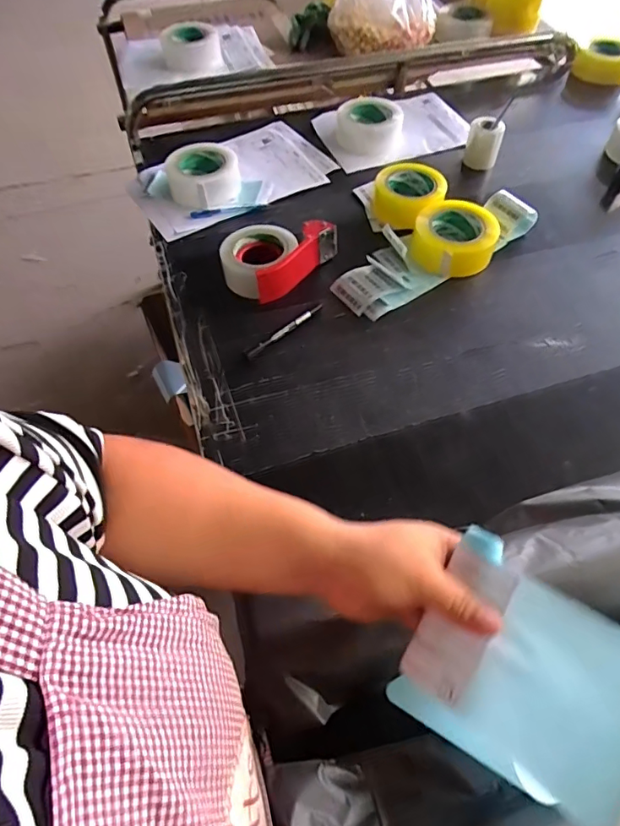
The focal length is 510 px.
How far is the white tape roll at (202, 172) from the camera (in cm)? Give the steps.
Opposite edges: (166, 176), (241, 176)
True size across the view ≈ 13.2 cm
Size in the image = 241 - 166 = 75 px
Distance from the camera = focal length * true size / size in the image = 510 * 13.2 / 75 = 89.8 cm
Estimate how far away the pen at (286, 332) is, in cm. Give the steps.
Opposite edges: (245, 358), (322, 304)
True size across the view ≈ 13.0 cm
Size in the image = sqrt((322 - 245)^2 + (358 - 304)^2) = 94 px
Distance from the camera = focal length * true size / size in the image = 510 * 13.0 / 94 = 70.5 cm
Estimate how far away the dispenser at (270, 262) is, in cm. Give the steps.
Opposite edges: (218, 253), (337, 253)
True size across the view ≈ 17.8 cm
Size in the image = 337 - 218 = 119 px
Distance from the camera = focal length * true size / size in the image = 510 * 17.8 / 119 = 76.3 cm
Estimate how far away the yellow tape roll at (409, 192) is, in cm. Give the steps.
Opposite edges: (372, 196), (446, 196)
True size across the view ≈ 12.5 cm
Size in the image = 446 - 372 = 74 px
Distance from the camera = focal length * true size / size in the image = 510 * 12.5 / 74 = 86.1 cm
